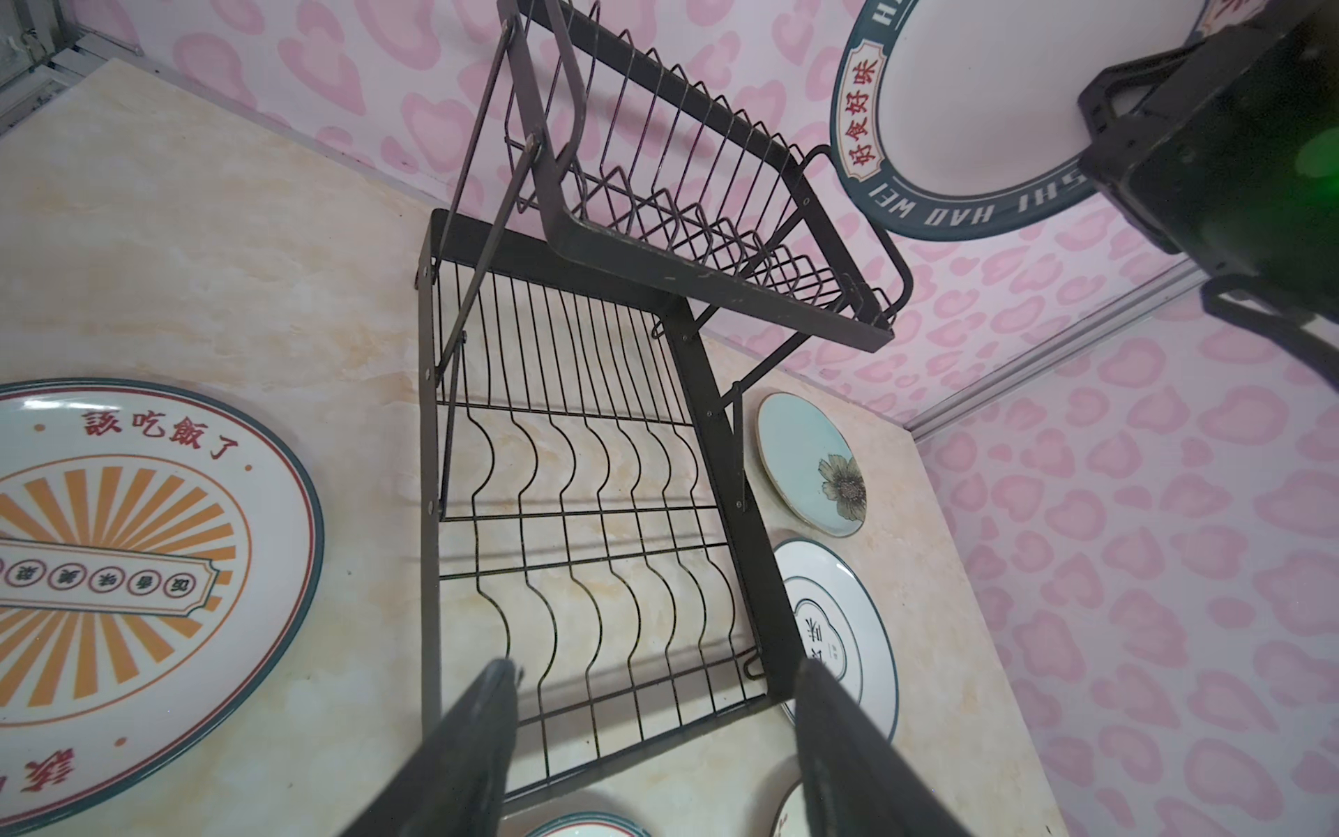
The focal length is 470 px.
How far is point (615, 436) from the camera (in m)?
0.473
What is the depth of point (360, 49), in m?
0.420
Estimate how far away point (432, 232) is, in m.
0.395
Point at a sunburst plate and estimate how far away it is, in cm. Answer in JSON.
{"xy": [130, 552], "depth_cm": 24.9}
